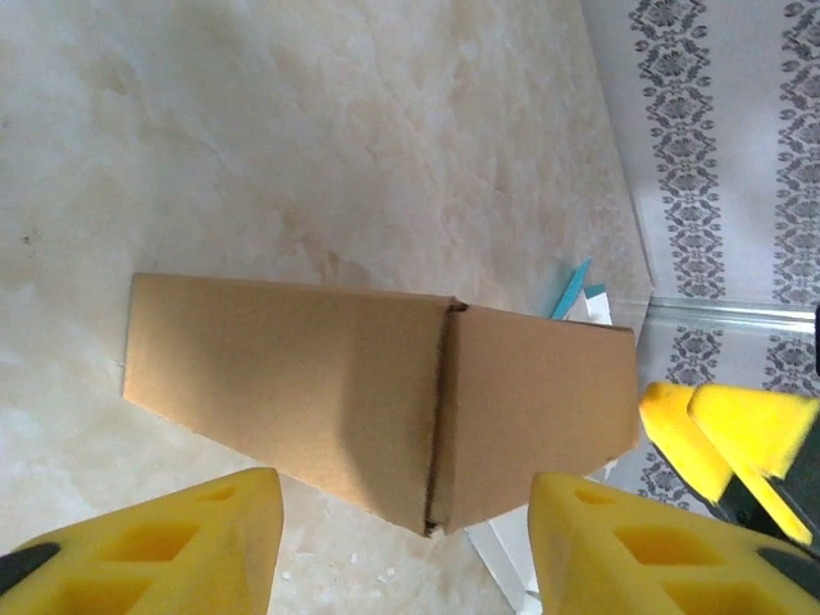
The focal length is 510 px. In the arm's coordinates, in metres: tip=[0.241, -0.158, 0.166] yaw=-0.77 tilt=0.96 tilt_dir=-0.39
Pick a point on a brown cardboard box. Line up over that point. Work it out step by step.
Brown cardboard box: at (417, 406)
Spot straight below the gripper: (73, 365)
Error right in the image ≈ 0.016 m
Error up in the image ≈ 0.011 m (measured in the arm's xy plane; from this camera angle, the point appears below the landing spot)
Image right, in the arm's axes = (cos(yaw), sin(yaw)) = (cos(-0.77), sin(-0.77)) = (0.718, -0.696)
Image up, in the arm's axes = (-sin(yaw), cos(yaw)) = (0.696, 0.718)
Move = error right × image right + error up × image up = 0.016 × (0.718, -0.696) + 0.011 × (0.696, 0.718) = (0.019, -0.003) m
Goal = tip + move = (0.241, -0.158) + (0.019, -0.003) = (0.260, -0.161) m
Length of the move = √(0.019² + (-0.003)²) = 0.019 m
Lined up to begin with (within 0.02 m)? 0.019 < 0.02, so yes
